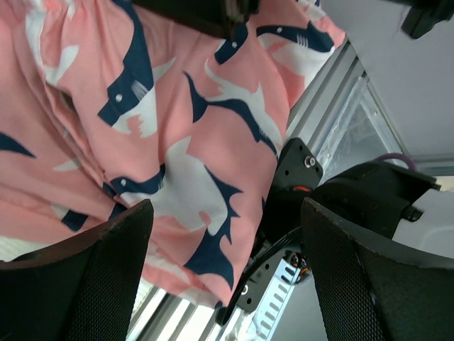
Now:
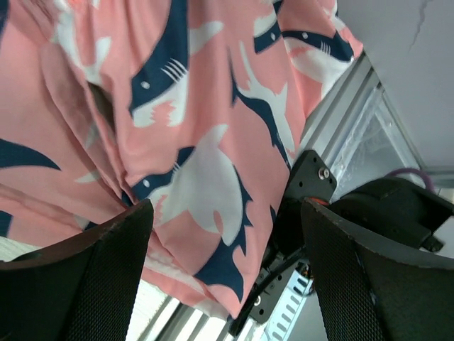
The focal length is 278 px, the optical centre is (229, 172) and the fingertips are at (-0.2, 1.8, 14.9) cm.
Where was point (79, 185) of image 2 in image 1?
[58, 173]
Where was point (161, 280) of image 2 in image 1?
[146, 270]
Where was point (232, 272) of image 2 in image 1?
[221, 261]
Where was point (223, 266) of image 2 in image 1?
[212, 255]
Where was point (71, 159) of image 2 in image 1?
[48, 146]
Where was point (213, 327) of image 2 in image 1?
[201, 317]
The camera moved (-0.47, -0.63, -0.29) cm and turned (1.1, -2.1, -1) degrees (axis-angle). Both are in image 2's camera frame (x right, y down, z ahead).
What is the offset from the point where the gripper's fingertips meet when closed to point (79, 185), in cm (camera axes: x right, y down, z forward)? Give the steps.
Same point in image 1: (58, 173)
Lens distortion: small, but the shift is too small to rely on once the turn is undone
Depth ≈ 17.2 cm
Right of the camera = (x − centre x) × depth ÷ focal length = (79 − 229) × 17.2 ÷ 278 = -9.3 cm
Down from the camera = (y − centre y) × depth ÷ focal length = (185 − 172) × 17.2 ÷ 278 = 0.8 cm
Offset = (right, down, depth) − fingertips = (-9.3, 0.8, 17.2) − (-0.2, 1.8, 14.9) = (-9.1, -1.0, 2.3) cm
Between the fingers? no
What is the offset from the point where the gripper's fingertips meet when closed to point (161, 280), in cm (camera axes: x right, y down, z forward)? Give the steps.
Same point in image 1: (146, 270)
Lens distortion: small
With the camera's turn undone = (146, 270) rotated by (-1.1, 2.1, 1) degrees = (155, 274)
Shift in x = 155 − 161 = -6 px, too small to triangulate
Depth ≈ 21.2 cm
Right of the camera = (x − centre x) × depth ÷ focal length = (161 − 229) × 21.2 ÷ 278 = -5.2 cm
Down from the camera = (y − centre y) × depth ÷ focal length = (280 − 172) × 21.2 ÷ 278 = 8.2 cm
Offset = (right, down, depth) − fingertips = (-5.2, 8.2, 21.2) − (-0.2, 1.8, 14.9) = (-5.0, 6.4, 6.3) cm
Between the fingers? no
